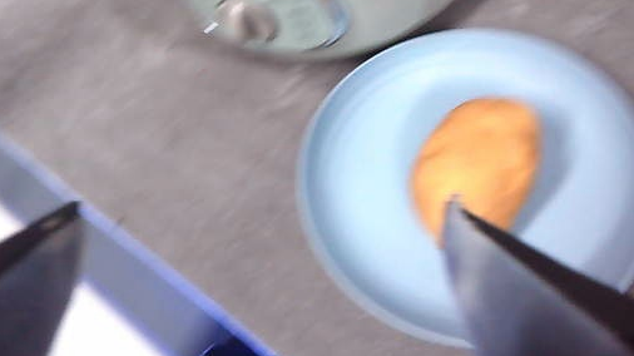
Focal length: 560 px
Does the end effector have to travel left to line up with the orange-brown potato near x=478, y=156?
No
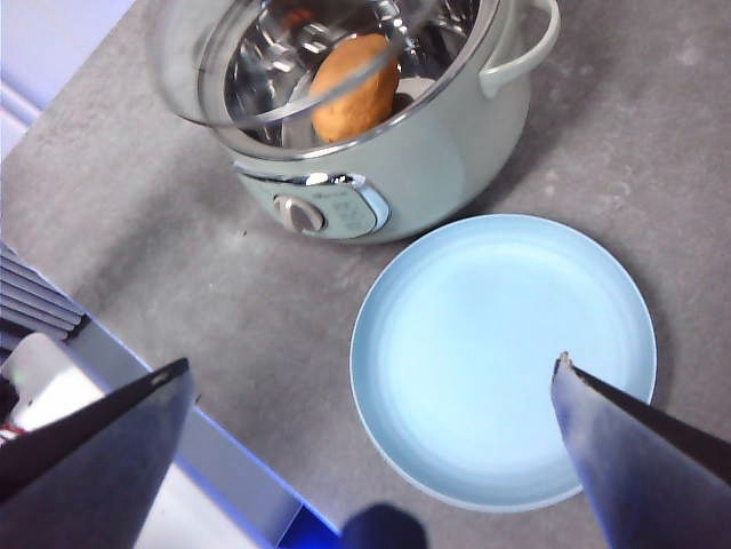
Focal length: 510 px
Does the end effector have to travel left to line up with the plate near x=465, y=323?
No
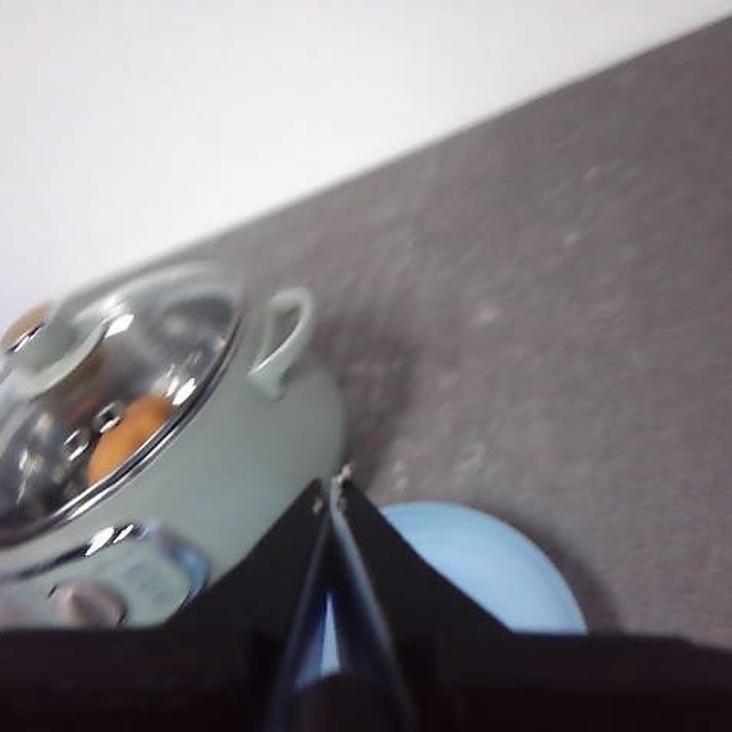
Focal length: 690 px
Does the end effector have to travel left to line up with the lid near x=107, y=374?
Yes
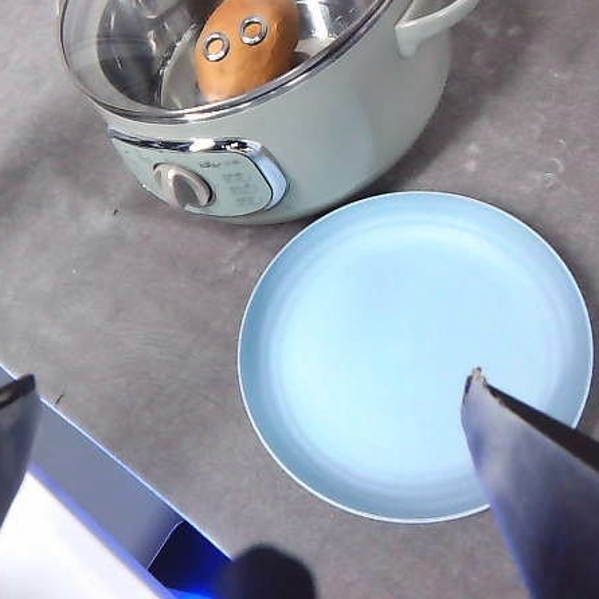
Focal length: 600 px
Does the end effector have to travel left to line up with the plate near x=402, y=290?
No
